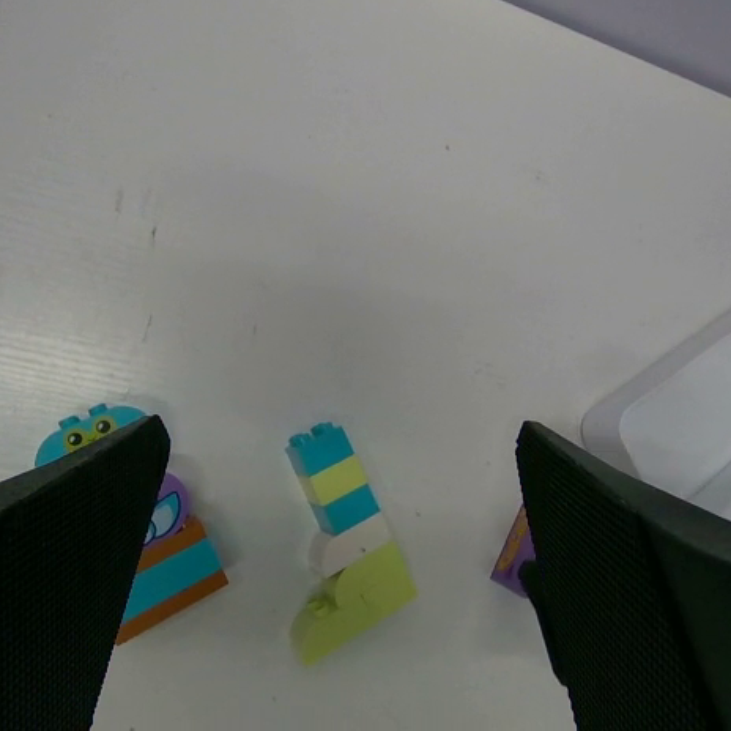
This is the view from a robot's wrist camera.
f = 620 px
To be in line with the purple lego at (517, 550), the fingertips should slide 11.1 centimeters right.
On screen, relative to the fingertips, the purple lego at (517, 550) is lower.
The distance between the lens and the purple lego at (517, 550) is 42.3 centimeters.
